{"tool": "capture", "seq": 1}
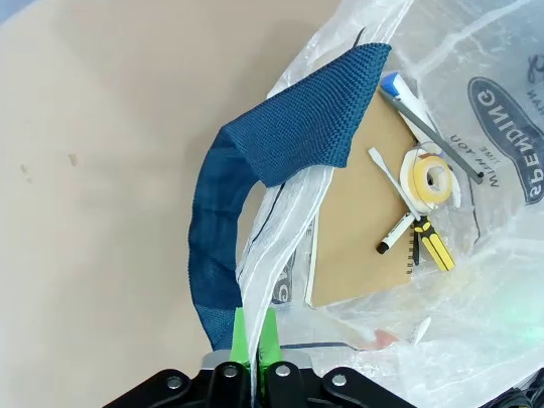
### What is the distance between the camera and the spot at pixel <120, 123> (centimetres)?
34.1 cm

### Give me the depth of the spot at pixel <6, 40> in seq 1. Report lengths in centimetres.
30.4 cm

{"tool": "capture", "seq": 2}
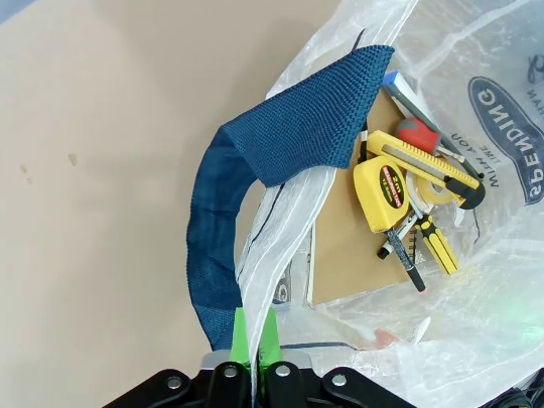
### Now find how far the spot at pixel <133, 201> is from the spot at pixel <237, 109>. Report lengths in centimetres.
14.1 cm

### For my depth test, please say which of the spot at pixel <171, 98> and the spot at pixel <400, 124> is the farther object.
the spot at pixel <171, 98>

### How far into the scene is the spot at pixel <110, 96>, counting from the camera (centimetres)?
33.6 cm

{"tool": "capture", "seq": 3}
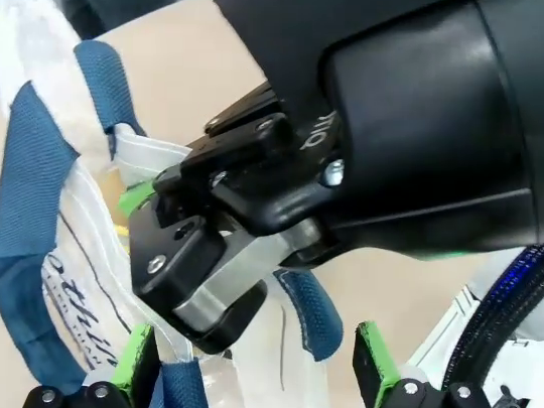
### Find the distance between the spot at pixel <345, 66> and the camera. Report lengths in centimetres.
6.3 cm

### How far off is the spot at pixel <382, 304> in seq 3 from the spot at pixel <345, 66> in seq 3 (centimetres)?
46.8 cm

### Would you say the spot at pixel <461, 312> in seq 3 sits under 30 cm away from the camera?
no

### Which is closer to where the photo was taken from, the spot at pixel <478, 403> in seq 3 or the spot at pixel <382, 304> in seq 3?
the spot at pixel <478, 403> in seq 3

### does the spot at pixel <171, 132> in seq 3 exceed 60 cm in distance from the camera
no

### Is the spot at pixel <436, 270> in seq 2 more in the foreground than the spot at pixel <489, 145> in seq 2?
no

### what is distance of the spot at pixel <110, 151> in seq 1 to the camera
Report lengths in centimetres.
34.1 cm

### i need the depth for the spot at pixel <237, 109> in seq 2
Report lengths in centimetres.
36.3 cm

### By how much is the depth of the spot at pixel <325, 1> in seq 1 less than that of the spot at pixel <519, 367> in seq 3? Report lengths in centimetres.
13.6 cm

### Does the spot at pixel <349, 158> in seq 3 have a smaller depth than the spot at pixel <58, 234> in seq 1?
yes

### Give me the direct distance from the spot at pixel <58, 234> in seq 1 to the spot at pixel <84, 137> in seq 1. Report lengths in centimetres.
10.4 cm

